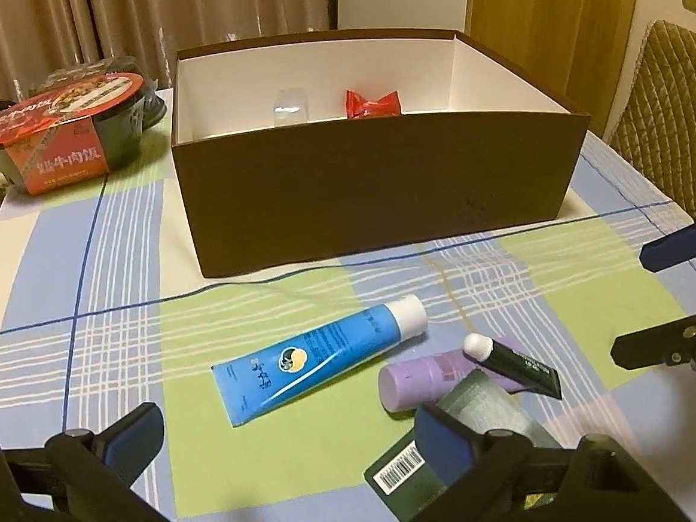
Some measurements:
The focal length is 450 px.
How about the blue tube at (257, 382), does it exceed 5.5 centimetres across? True or false?
False
The length of the blue tube at (257, 382) is what? Roughly is fine. Say it as you would aloud.
Fourteen centimetres
Distance of the purple tube at (413, 382) from the lens? Roughly is fine. Say it as you would aloud.
Twenty-four centimetres
Can you measure the purple tube at (413, 382) to the blue tube at (257, 382)? Roughly is fine. Say it as you would aloud.
Nine centimetres
